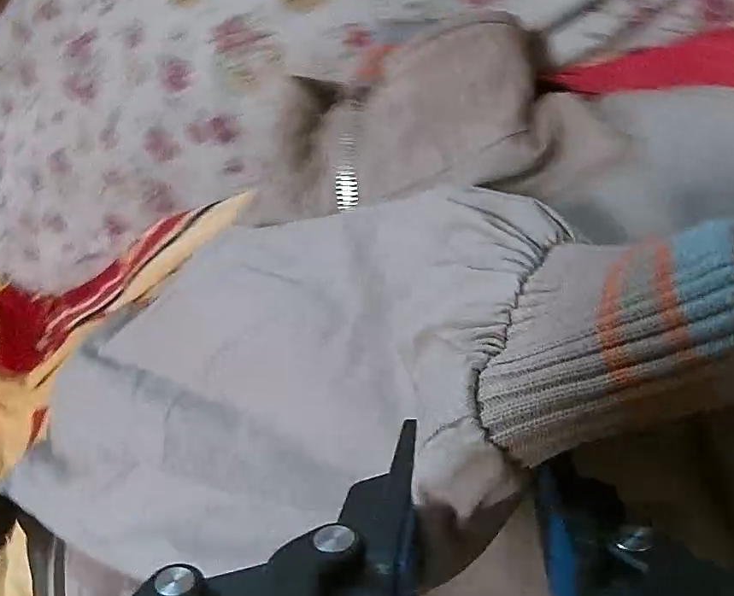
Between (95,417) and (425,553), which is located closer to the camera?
(425,553)

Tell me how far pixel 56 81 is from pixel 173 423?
412mm

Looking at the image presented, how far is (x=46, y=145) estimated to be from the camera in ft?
1.47

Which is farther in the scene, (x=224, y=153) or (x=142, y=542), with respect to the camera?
(x=224, y=153)

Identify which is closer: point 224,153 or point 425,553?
point 425,553

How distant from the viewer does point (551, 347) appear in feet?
0.28

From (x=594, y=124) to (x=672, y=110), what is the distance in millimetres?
35

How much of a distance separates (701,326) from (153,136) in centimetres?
40.0

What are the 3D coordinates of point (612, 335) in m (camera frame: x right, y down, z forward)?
(0.040, 0.006, 0.079)

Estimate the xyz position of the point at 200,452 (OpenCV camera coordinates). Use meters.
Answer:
(-0.054, 0.048, 0.158)

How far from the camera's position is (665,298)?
0.07 meters

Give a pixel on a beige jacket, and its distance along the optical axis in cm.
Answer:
(313, 356), 15.3 cm

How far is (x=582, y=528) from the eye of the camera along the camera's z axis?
0.250 feet

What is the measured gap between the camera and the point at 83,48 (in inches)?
14.61

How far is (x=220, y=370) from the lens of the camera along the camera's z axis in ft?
0.56

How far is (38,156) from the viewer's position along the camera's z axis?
0.46 m

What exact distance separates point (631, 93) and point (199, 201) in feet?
1.03

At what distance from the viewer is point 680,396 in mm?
75
